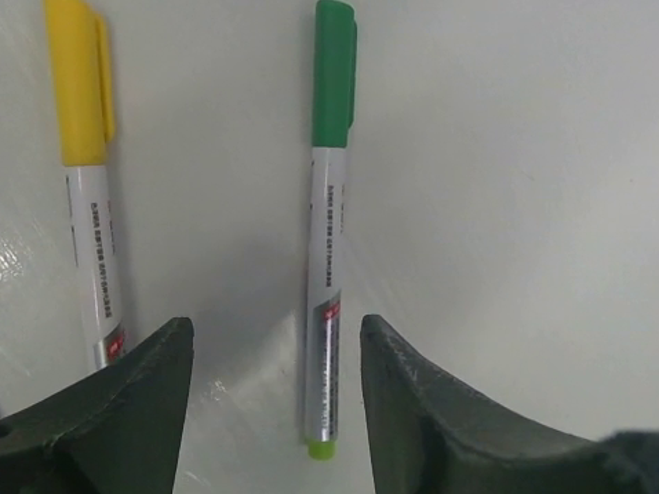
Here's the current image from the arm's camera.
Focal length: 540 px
Cropping steadily from the left border, which object starts losing pixels first: the green cap near (334,17) or the yellow cap near (76,31)?
The yellow cap
If this photo were rotated a full 360 degrees, would the green cap near (334,17) end up to the left or right of the yellow cap near (76,31)?
Right
